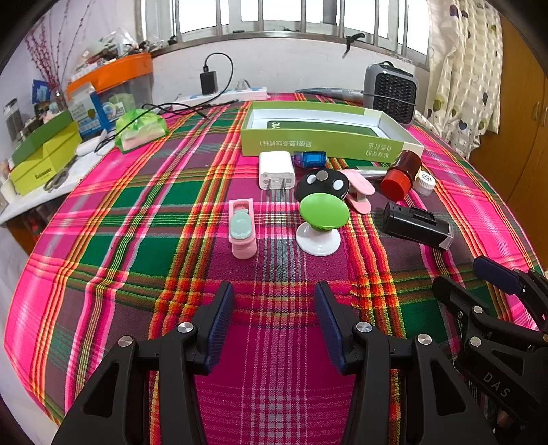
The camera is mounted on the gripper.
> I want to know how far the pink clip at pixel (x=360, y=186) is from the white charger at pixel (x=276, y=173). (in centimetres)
About 7.3 centimetres.
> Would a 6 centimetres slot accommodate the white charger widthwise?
Yes.
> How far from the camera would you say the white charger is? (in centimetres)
About 18.1 centimetres.
